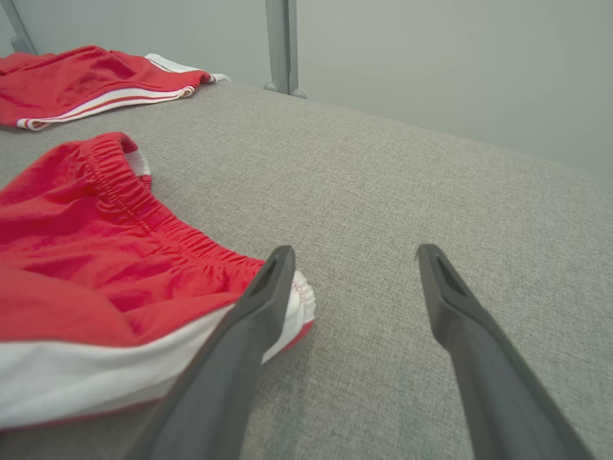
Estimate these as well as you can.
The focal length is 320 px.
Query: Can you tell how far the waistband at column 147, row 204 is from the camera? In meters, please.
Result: It's 0.181 m away.
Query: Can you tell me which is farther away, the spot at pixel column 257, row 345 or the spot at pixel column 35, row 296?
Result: It's the spot at pixel column 35, row 296.
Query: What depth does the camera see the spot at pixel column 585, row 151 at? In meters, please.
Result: It's about 0.491 m away.
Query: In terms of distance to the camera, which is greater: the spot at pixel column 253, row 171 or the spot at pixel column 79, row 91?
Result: The spot at pixel column 79, row 91 is further.
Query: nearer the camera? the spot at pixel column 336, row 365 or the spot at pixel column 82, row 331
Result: The spot at pixel column 82, row 331 is the nearer one.
